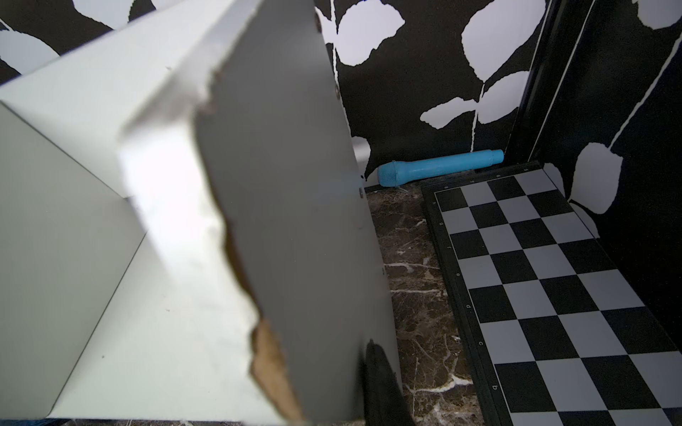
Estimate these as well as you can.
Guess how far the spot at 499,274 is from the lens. Approx. 0.304 meters
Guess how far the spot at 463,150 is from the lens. Approx. 0.465 meters
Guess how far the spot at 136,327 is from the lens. Approx. 0.175 meters
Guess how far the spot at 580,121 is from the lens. Approx. 0.324 meters
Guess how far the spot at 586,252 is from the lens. Approx. 0.290 meters
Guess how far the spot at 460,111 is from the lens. Approx. 0.407 meters
